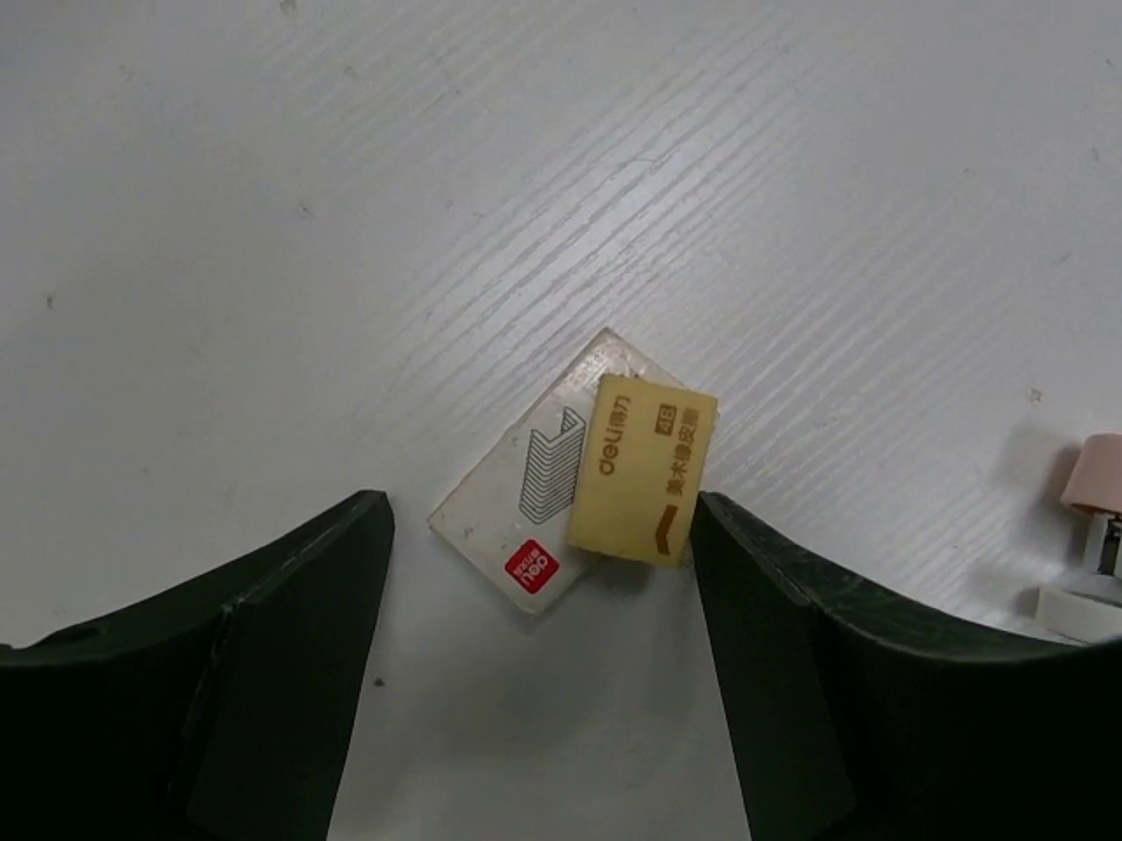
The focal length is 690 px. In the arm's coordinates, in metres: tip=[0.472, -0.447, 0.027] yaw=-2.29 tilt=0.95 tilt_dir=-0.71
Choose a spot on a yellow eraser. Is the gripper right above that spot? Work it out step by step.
Yellow eraser: at (653, 430)
Going straight down, the gripper lands at: (539, 504)
Offset right in the image ≈ 0.022 m
Offset up in the image ≈ 0.016 m
Image right, in the arm's axes = (cos(yaw), sin(yaw)) = (cos(-2.29), sin(-2.29)) = (-0.659, -0.752)
Image up, in the arm's axes = (-sin(yaw), cos(yaw)) = (0.752, -0.659)
Move = offset right · image right + offset up · image up = 0.022 · (-0.659, -0.752) + 0.016 · (0.752, -0.659) = (-0.002, -0.027) m
Goal = tip + move = (0.472, -0.447) + (-0.002, -0.027) = (0.470, -0.474) m
Distance to move = √((-0.002)² + (-0.027)²) = 0.027 m
Lined up (within 0.02 m)? 0.027 ≥ 0.02, so no
